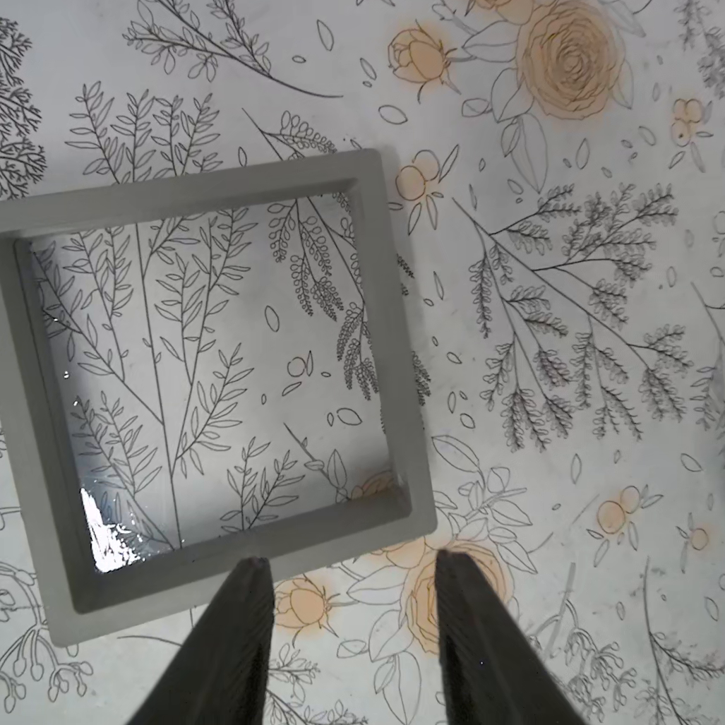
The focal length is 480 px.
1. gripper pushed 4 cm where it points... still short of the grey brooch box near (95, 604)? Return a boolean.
False
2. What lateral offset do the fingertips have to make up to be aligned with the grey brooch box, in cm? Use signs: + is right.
-7
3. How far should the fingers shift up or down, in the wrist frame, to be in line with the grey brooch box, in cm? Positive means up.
-4
